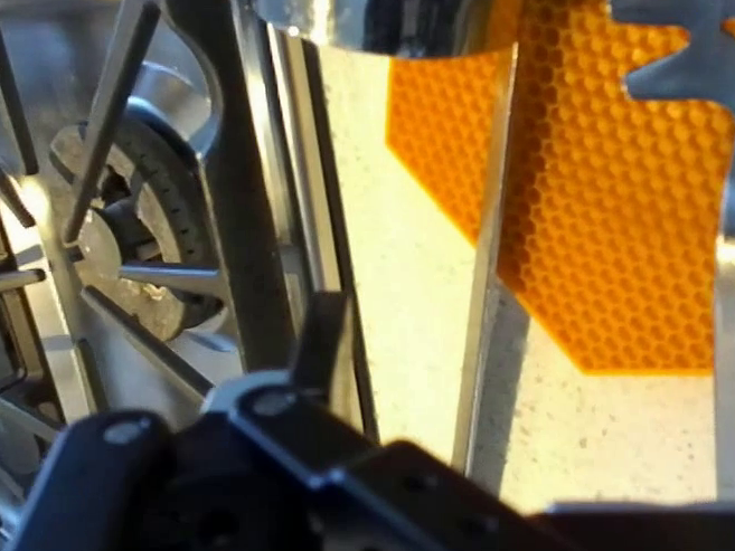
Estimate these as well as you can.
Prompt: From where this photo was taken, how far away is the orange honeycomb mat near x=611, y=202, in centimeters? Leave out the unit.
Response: 22.1

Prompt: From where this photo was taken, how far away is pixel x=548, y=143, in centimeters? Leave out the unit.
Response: 22.6

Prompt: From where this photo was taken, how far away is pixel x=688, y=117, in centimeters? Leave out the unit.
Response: 19.8

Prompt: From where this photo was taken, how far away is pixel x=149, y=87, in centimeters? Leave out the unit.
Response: 37.4

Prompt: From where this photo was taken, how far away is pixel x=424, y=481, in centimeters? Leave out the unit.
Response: 9.4

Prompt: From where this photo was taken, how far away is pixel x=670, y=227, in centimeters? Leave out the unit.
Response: 21.1

